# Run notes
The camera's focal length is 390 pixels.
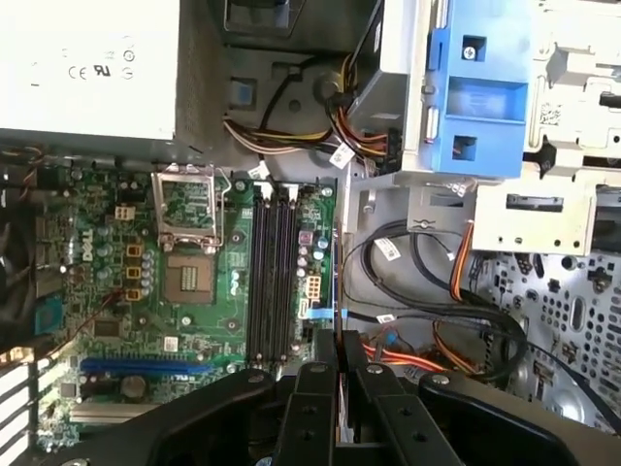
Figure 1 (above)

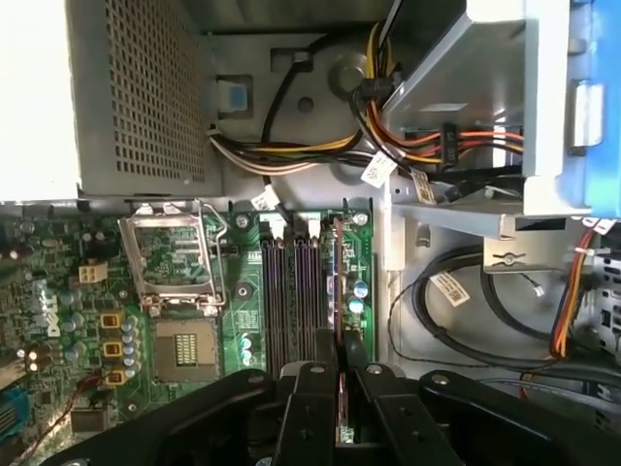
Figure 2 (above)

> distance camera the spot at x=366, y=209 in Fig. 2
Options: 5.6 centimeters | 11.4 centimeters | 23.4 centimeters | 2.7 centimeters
23.4 centimeters
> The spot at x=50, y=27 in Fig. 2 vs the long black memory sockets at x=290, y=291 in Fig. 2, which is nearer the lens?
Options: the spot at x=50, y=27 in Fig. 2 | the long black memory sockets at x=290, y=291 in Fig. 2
the spot at x=50, y=27 in Fig. 2
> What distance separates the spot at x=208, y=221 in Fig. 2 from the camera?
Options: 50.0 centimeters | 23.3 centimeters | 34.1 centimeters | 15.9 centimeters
23.3 centimeters
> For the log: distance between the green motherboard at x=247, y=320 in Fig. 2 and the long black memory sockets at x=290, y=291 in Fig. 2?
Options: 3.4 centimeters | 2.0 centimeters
3.4 centimeters
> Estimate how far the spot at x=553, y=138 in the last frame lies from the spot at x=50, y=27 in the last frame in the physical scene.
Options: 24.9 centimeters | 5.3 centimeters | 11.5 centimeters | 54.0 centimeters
11.5 centimeters
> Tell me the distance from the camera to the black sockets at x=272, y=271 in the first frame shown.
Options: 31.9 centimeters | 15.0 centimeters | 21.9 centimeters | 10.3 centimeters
31.9 centimeters
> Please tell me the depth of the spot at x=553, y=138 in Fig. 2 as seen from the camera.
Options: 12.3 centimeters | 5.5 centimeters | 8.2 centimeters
8.2 centimeters
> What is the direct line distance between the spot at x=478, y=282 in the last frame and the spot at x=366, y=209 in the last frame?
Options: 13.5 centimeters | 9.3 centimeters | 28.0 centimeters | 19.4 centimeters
9.3 centimeters
